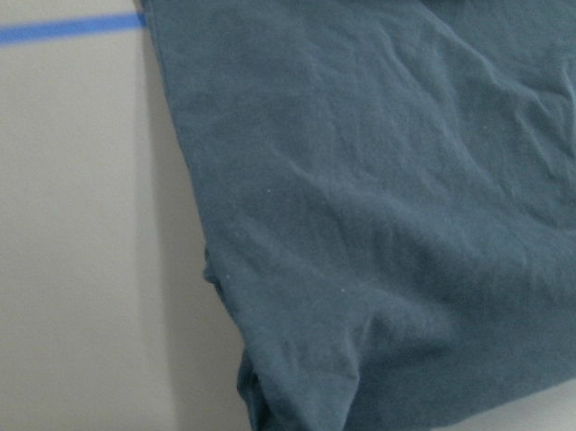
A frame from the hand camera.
What's the depth to the surface at <399, 123>?

241 mm

Judging from the image, how far is the surface at <264, 152> from the surface at <115, 212>?

78 mm

Determine the distance from the surface at <399, 123> to the surface at <548, 397>.

157 mm

Distance of the surface at <115, 212> from the lens?

203 mm

Find out if the surface at <548, 397> is farther than 390 mm from the camera

no

